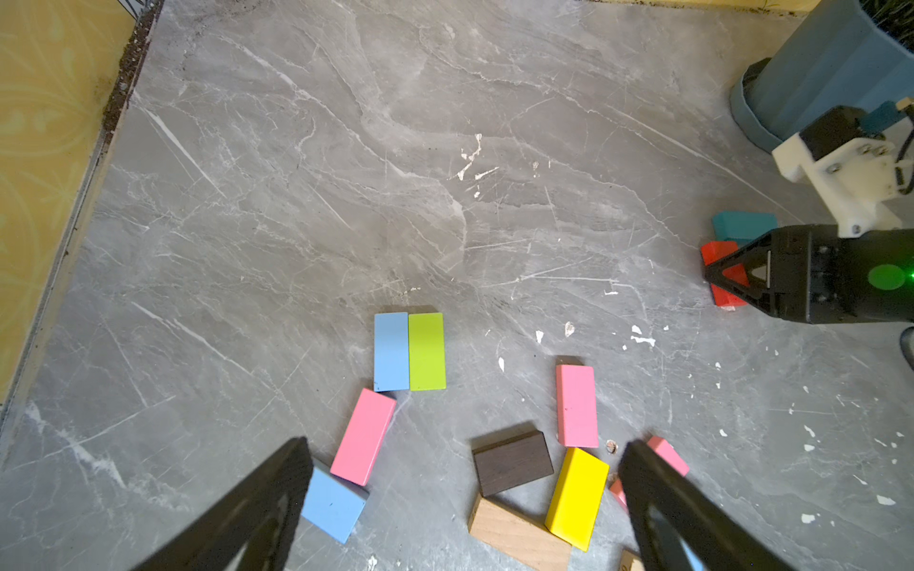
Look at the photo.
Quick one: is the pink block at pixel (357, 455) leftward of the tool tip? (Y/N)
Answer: Y
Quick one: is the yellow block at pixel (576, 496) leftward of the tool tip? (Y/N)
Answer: N
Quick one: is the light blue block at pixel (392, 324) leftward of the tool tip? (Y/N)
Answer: Y
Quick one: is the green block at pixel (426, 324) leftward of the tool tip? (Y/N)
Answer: Y
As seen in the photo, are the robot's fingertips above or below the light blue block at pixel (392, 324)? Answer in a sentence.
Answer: The robot's fingertips appear below the light blue block at pixel (392, 324) in the photo.
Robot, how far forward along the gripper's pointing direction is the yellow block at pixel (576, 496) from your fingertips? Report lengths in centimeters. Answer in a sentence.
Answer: To be level with the yellow block at pixel (576, 496), the gripper must still advance 8.7 centimetres.
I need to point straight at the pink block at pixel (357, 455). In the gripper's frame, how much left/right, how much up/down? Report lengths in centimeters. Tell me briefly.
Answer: You'd move 7.8 centimetres left and 13.6 centimetres down.
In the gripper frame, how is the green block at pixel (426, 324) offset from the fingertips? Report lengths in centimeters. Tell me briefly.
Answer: Go 2.8 centimetres left, 7.2 centimetres down and 16.8 centimetres forward.
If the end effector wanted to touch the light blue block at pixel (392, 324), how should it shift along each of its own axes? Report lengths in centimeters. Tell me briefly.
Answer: It's 5.8 centimetres left, 7.0 centimetres down and 16.6 centimetres forward.
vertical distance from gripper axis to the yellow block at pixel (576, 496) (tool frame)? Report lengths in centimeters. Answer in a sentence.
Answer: Relative to where the jaws point in the wrist view, the yellow block at pixel (576, 496) is 16.8 centimetres down.
